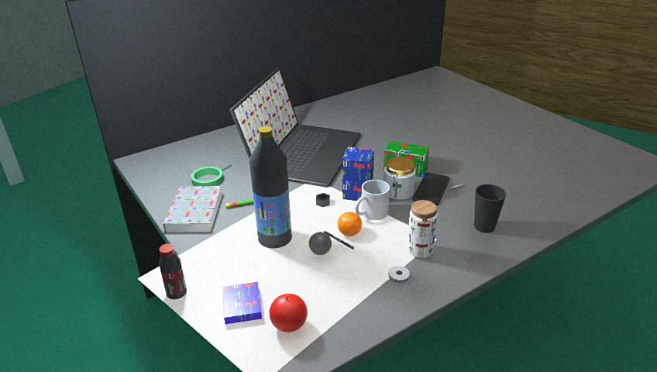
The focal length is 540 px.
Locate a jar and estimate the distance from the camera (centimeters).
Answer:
(422,229), 126.3 centimeters

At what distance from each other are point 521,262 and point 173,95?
3.855 feet

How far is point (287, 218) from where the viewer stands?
52.49 inches

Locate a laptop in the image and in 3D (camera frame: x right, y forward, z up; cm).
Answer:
(295,139), at (-11.1, 181.8, 15.7)

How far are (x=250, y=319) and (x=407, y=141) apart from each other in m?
0.904

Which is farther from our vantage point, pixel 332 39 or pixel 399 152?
pixel 332 39

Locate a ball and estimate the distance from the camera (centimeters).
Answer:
[320, 243], 129.9 centimeters

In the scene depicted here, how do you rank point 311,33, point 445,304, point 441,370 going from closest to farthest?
point 445,304 < point 441,370 < point 311,33

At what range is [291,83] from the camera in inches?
79.03

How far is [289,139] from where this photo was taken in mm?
1817

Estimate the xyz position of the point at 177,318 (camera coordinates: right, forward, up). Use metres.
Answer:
(-0.556, 1.990, -0.488)

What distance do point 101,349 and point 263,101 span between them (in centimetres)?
102.7

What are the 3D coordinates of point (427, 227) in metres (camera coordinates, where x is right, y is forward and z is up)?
(0.230, 1.261, -0.096)

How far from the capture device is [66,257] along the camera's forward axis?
90.21 inches

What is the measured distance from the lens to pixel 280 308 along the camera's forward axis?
1093 mm

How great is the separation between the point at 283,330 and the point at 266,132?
1.414 ft

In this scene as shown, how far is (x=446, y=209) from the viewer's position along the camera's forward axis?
4.882 ft

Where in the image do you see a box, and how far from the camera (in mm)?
[408,153], 1607 mm

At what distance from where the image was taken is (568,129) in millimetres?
1877

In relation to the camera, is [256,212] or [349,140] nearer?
[256,212]

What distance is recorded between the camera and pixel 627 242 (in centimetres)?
231.2
